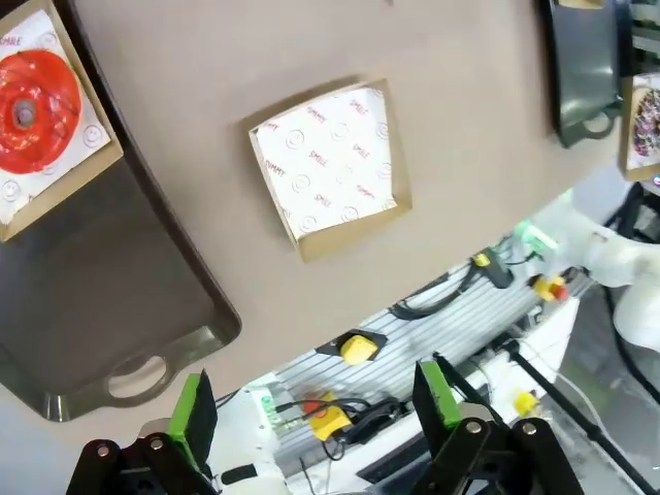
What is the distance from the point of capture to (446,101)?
1.220ft

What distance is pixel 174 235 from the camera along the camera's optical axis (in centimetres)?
31.7

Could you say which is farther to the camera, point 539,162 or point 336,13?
point 539,162

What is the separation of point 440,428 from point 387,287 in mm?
370

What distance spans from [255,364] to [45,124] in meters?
0.35

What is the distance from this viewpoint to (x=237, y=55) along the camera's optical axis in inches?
10.65

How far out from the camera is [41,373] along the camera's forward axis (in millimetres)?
320

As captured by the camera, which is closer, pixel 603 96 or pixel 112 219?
pixel 112 219

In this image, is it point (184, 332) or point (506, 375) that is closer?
point (184, 332)

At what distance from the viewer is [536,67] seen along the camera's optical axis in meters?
0.39

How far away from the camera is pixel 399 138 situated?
0.34 meters

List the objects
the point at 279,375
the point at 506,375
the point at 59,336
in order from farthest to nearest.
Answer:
the point at 506,375, the point at 279,375, the point at 59,336

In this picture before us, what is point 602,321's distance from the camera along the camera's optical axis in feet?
9.71

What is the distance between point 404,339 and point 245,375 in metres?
0.44

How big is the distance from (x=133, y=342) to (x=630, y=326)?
0.82 meters

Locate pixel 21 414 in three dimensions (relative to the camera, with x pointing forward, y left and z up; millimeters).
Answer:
(331, 384, -202)

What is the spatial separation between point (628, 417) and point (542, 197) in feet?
12.16

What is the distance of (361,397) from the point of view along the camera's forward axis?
816 millimetres

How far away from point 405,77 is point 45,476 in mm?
759

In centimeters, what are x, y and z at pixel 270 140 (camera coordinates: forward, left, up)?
(31.6, 4.6, 10.0)

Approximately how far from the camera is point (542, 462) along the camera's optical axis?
72mm

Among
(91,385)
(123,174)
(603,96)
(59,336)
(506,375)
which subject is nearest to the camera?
(123,174)

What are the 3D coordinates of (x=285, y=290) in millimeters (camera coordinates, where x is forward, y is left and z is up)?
(403, 41, -38)
